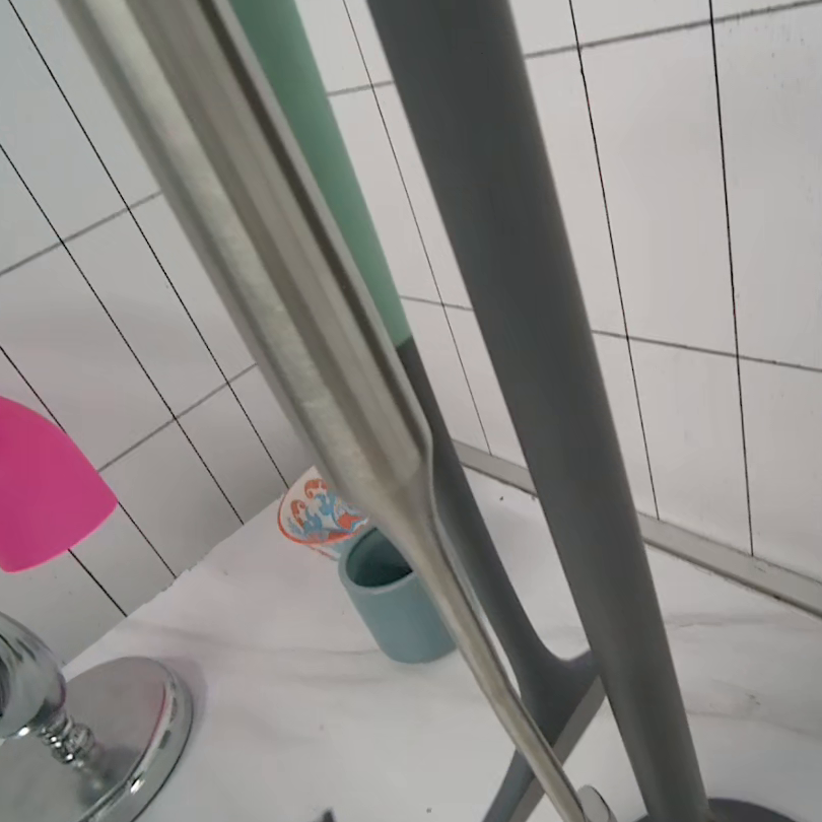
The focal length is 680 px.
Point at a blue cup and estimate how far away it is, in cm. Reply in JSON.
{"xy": [391, 601], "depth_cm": 42.4}
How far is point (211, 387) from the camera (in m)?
0.670
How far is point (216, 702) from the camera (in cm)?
49.6
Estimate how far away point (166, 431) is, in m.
0.652
